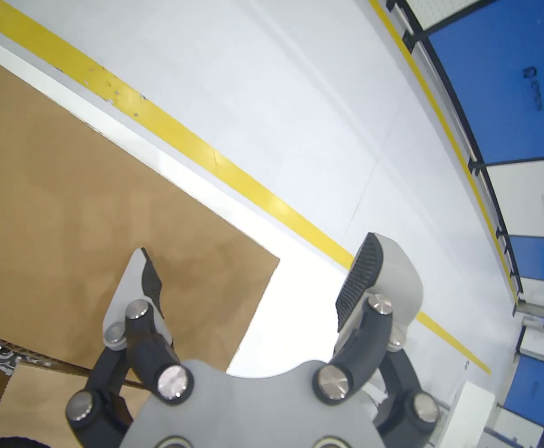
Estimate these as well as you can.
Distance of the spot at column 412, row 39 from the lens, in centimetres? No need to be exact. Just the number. 155
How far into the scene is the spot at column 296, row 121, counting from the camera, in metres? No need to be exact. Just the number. 1.08
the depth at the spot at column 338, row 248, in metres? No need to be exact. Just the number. 1.28
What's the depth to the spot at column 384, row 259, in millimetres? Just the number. 85
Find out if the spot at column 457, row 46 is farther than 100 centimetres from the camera Yes.
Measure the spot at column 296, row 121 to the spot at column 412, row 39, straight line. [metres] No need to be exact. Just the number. 1.37
